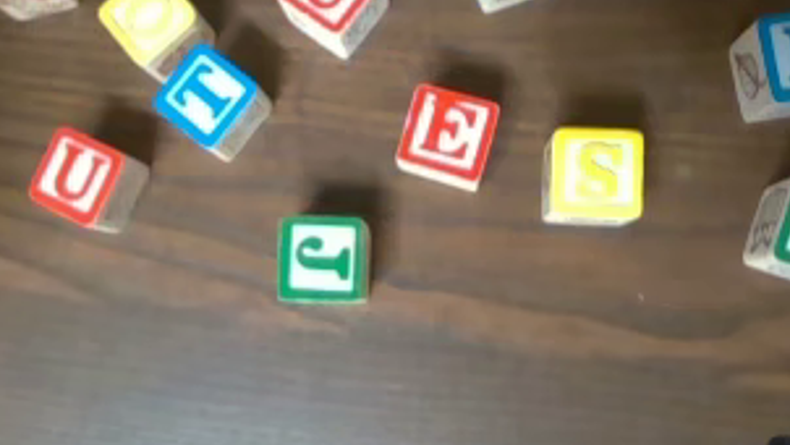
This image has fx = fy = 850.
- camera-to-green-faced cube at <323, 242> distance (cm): 30.3
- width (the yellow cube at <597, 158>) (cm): 3.2
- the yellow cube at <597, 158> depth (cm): 28.9
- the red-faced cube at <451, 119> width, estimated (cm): 3.0
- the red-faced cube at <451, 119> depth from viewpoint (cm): 29.9
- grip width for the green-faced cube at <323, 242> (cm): 3.2
